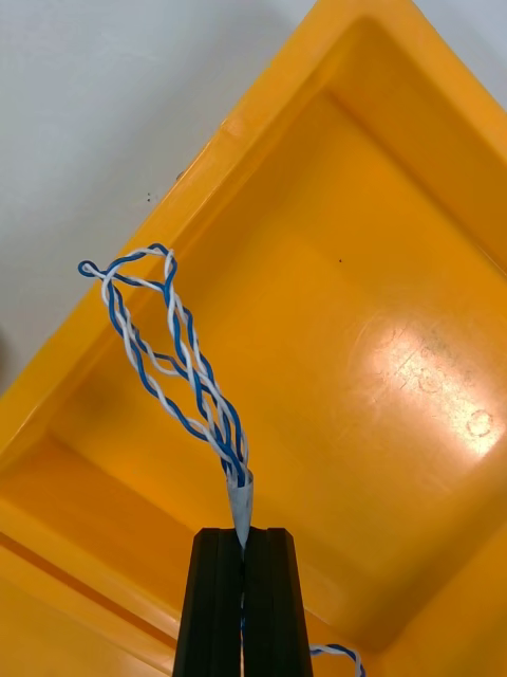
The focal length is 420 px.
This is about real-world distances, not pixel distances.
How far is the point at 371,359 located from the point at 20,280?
221 millimetres

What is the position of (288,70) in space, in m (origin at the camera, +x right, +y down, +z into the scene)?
(0.019, -0.116, 0.178)

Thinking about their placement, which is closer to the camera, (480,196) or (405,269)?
(480,196)

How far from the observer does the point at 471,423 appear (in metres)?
0.29

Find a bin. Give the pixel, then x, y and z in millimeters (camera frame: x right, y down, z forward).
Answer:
(401, 264), at (98, -46, 260)

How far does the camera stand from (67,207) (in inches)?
9.46

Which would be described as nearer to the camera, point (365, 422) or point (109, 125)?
point (109, 125)

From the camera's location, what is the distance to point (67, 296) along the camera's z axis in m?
0.25

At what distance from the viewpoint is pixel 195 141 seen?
24.1cm

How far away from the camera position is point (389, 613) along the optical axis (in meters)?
0.31

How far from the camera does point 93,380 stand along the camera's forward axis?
25.7 cm

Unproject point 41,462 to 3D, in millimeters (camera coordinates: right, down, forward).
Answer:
(-116, 71, 236)

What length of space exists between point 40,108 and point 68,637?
34.0cm

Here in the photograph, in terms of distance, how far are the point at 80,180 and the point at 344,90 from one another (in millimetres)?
157

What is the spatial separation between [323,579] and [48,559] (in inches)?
7.54

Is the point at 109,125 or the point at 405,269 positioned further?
the point at 405,269

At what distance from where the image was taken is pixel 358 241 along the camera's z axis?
0.839 feet

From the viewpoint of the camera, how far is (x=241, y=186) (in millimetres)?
244
